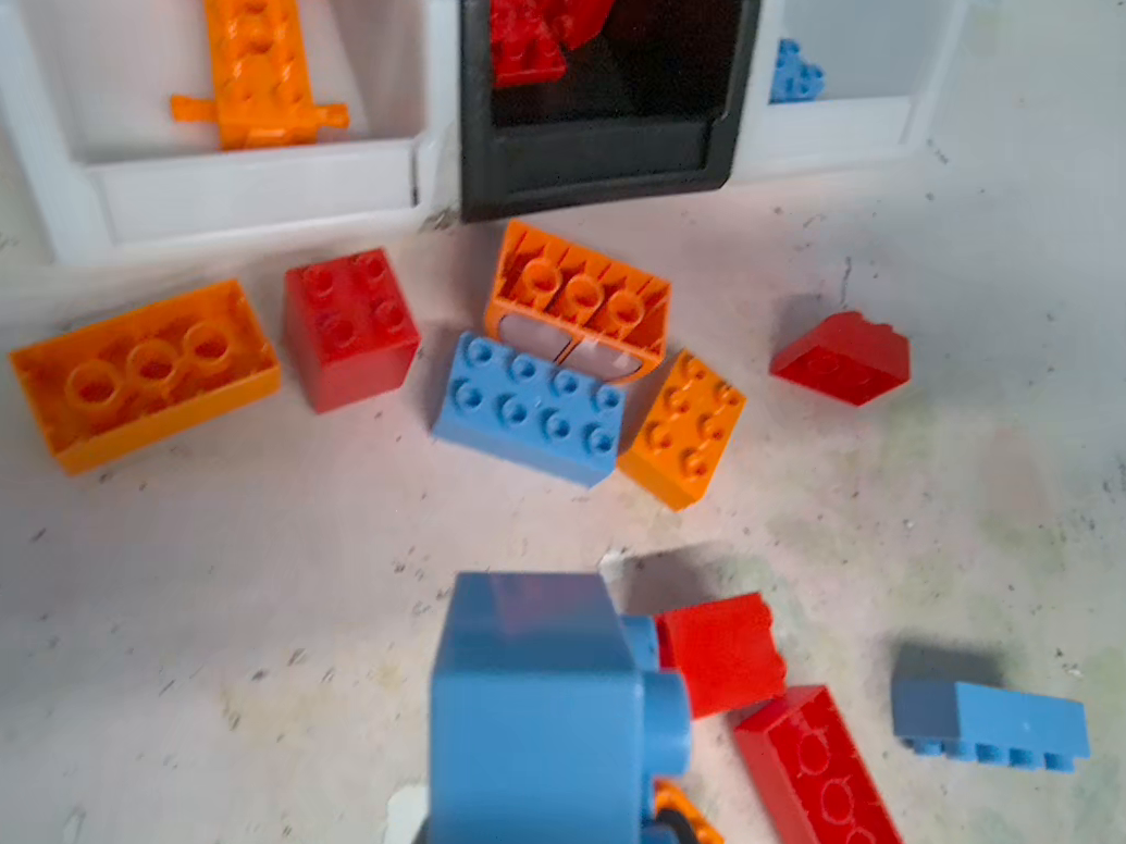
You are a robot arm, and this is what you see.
> To get to the orange brick near (x=174, y=363), must the red lego near (x=812, y=780) move right or left in the picture?
Left
> Assess: is the blue lego near (x=522, y=408) narrow enough for a finger spread of 70 millimetres? True or false?
True
> For a robot that picked up the blue lego near (x=522, y=408), which way would it carry it to reach the orange brick near (x=174, y=363), left or right in the frame?
Left
> Does the orange brick near (x=174, y=363) span more than 70 millimetres in width? True or false?
False
> In this photo, which way must the red lego near (x=812, y=780) travel vertically to reach the blue lego near (x=522, y=408): up or down?
Up
> Looking from the red lego near (x=812, y=780) in the image, is the orange brick near (x=174, y=363) up or down?
Up
